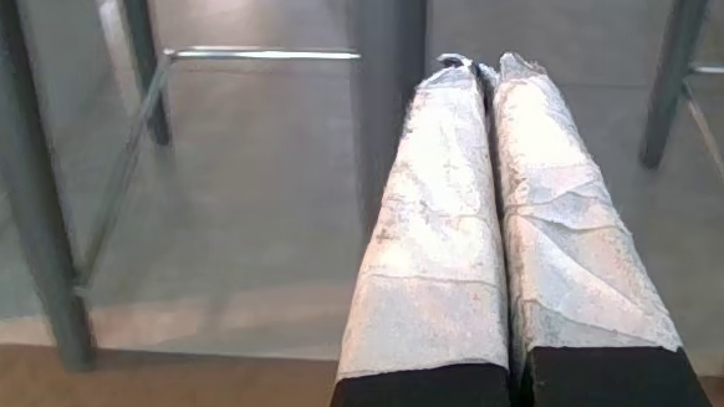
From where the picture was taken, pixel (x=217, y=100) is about 139.6cm away.
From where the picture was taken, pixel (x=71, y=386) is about 95.6cm away.
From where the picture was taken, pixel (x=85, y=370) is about 96.8cm away.
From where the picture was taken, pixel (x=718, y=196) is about 117.7cm away.
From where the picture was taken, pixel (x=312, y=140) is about 130.4cm away.
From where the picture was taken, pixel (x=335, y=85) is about 142.8cm away.
